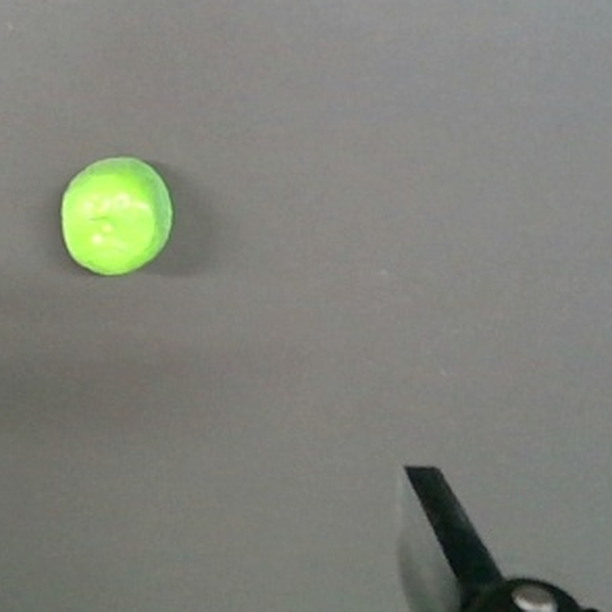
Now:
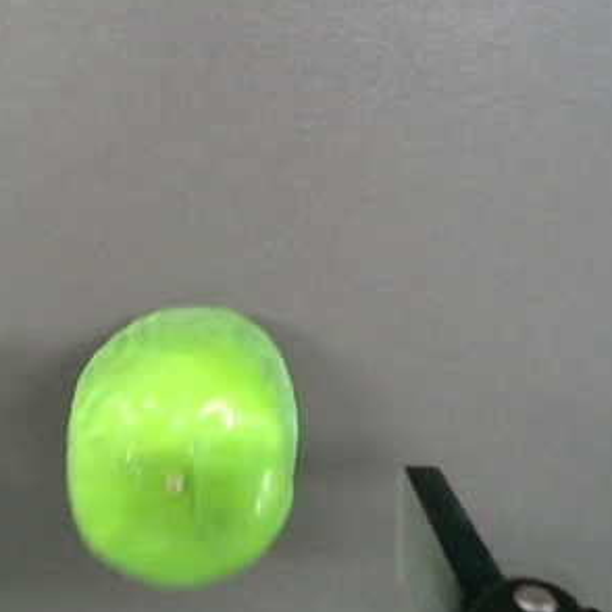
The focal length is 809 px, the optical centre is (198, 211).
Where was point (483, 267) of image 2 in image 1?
[256, 138]
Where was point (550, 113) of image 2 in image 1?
[284, 60]
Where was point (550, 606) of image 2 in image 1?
on the gripper
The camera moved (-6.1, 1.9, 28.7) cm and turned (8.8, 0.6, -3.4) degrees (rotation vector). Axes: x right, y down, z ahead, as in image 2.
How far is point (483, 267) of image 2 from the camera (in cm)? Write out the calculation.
Match in image 1: (256, 138)
Lens distortion: small
Corrected for the turn = (256, 138) rotated by (-8.8, -0.6, 3.4) degrees = (248, 266)
Shift in x = 248 - 483 = -235 px
Pixels from centre = 248 - 198 = 50 px
Depth = (focal length * move right - pixels from centre * move ahead) / shift = (809 * (-6.1) - 50 * 28.7) / (-235) = (-4934.9 - 1435) / (-235) = -6369.9 / (-235) = 27.1 cm
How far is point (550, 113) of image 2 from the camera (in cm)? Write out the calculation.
Match in image 1: (284, 60)
Lens distortion: small
Corrected for the turn = (284, 60) rotated by (-8.8, -0.6, 3.4) degrees = (279, 191)
Shift in x = 279 - 550 = -271 px
Pixels from centre = 279 - 198 = 81 px
Depth = (focal length * move right - pixels from centre * move ahead) / shift = (809 * (-6.1) - 81 * 28.7) / (-271) = (-4934.9 - 2324.7) / (-271) = -7259.6 / (-271) = 26.8 cm
